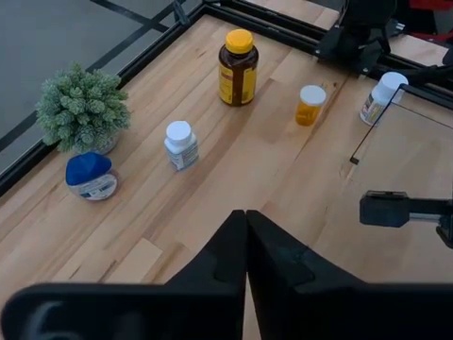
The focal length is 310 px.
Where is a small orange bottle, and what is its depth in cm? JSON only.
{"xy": [312, 98], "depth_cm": 54.0}
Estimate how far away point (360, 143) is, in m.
0.571
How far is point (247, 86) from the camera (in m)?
0.577
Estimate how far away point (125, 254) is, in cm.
47.3
